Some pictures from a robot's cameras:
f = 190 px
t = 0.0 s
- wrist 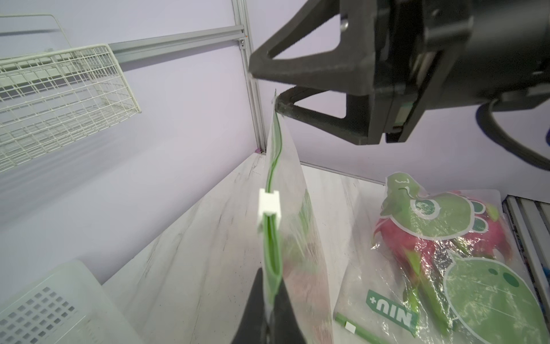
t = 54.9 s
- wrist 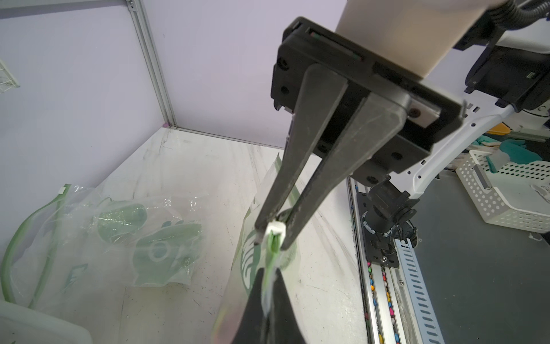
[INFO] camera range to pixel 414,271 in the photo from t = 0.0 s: 12.1 in.
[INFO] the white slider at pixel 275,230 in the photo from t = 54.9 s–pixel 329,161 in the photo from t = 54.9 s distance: 1.6 in.
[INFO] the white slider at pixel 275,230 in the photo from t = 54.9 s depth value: 3.6 in.
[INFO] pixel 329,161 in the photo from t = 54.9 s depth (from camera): 3.8 in.
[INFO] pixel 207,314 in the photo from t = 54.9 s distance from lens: 14.1 in.
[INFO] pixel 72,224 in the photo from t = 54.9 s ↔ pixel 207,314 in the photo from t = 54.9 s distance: 15.2 in.
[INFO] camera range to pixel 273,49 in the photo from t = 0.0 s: 4.8 in.
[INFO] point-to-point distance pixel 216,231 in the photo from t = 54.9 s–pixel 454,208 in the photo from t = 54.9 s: 27.4 in.
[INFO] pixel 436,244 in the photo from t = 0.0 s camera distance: 12.2 in.
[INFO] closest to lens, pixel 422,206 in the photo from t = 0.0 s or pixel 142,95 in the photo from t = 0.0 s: Pixel 422,206 in the photo from t = 0.0 s.
